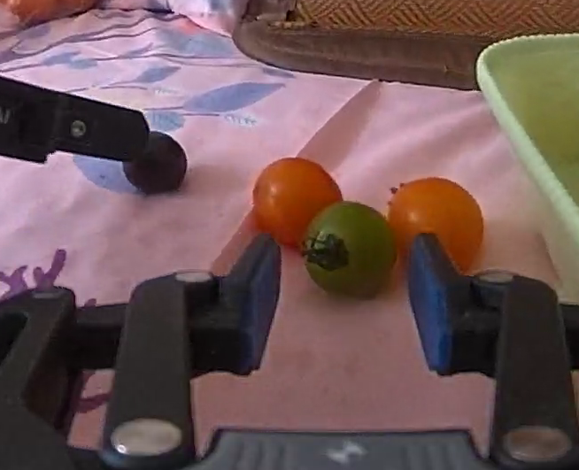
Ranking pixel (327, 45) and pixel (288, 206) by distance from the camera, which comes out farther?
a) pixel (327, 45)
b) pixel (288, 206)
a
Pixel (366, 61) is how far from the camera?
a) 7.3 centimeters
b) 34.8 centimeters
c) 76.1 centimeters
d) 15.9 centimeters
b
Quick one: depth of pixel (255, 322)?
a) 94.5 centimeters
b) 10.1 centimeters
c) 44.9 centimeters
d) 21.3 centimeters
b
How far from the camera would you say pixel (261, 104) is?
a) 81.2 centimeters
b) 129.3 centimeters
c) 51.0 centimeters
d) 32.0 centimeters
d
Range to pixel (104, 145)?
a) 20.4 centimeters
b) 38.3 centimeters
a
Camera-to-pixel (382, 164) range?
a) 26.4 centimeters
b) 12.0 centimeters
a
